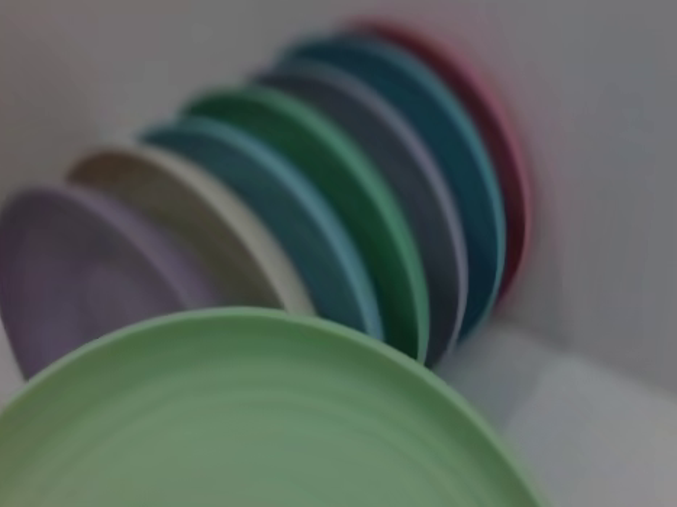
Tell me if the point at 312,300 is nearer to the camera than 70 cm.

Yes.

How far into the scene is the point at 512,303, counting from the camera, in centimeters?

53.2

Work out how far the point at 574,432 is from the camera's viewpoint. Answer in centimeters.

48.0

